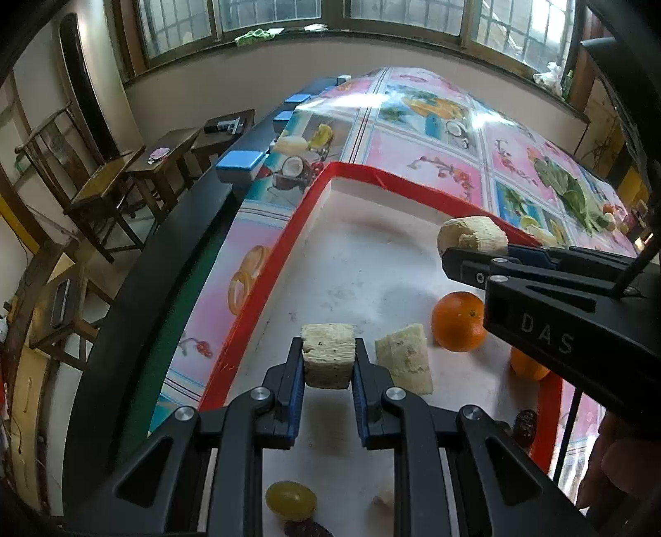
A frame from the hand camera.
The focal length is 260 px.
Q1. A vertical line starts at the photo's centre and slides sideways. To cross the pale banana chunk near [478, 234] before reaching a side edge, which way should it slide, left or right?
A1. right

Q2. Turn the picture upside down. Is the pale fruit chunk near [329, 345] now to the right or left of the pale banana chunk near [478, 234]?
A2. right

